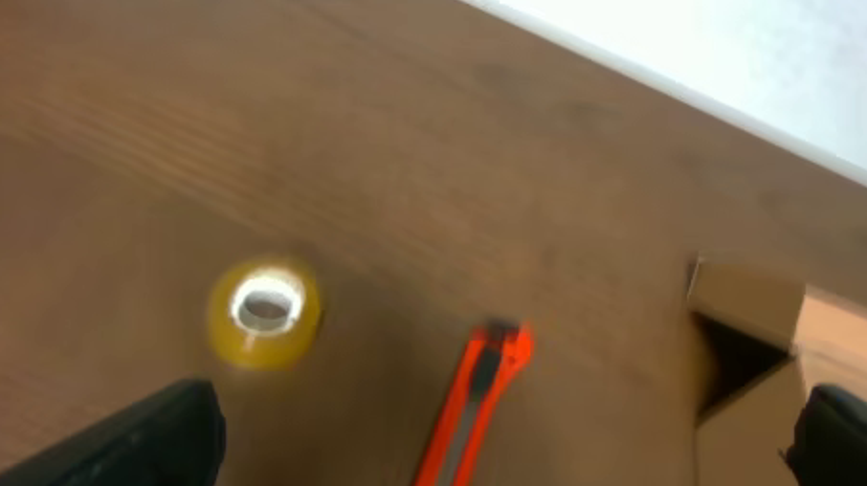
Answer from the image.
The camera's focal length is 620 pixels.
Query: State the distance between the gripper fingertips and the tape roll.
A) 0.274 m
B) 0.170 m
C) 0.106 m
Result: A
